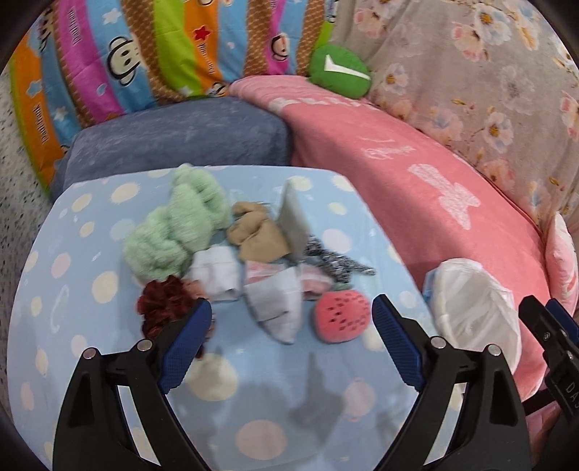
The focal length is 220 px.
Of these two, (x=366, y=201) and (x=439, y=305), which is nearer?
(x=439, y=305)

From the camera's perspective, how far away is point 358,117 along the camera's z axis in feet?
2.303

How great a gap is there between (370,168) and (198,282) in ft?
1.451

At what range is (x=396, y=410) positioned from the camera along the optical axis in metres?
0.171

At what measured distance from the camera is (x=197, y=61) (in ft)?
1.901

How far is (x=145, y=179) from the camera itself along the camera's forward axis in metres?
0.349

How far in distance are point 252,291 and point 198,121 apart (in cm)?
60.0

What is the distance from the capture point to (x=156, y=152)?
44.3 cm

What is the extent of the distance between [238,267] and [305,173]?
268 mm

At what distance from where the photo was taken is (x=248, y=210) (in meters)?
0.293

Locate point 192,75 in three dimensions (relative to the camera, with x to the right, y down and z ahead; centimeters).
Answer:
(-36.8, -59.8, 61.8)

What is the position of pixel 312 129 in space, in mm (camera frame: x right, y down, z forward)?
(65, -303, 585)

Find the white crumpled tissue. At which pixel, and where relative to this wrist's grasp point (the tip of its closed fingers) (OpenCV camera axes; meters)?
(275, 308), offset (-0.013, 0.032, 0.065)

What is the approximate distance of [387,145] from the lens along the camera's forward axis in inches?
22.55

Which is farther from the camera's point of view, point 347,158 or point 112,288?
point 347,158

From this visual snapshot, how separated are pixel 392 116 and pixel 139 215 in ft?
3.927

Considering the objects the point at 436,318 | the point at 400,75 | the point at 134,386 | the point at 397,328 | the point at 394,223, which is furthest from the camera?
the point at 400,75

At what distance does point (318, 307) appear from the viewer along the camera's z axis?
216 mm
